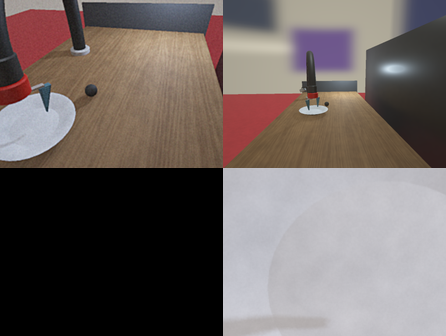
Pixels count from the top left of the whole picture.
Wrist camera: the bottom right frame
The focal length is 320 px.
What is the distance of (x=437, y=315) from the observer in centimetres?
17.0

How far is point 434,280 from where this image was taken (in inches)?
6.40

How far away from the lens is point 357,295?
17.0cm

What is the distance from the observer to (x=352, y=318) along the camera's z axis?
0.175 metres

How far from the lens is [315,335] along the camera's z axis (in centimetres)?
18.1

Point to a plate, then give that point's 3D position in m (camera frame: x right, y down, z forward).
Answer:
(390,257), at (0.028, 0.003, 0.161)
